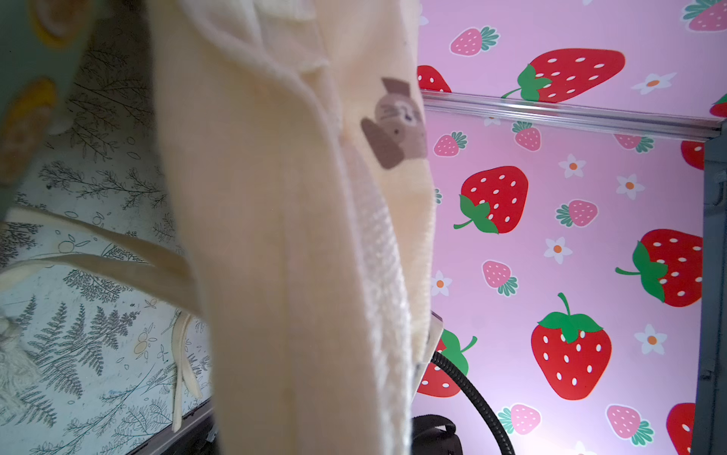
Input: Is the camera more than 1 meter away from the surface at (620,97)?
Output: no
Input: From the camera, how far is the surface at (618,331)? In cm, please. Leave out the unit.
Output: 59
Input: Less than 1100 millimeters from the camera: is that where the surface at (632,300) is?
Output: yes
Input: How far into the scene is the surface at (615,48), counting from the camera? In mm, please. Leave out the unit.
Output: 496
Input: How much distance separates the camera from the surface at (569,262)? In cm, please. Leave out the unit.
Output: 63
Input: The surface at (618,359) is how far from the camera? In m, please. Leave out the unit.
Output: 0.59
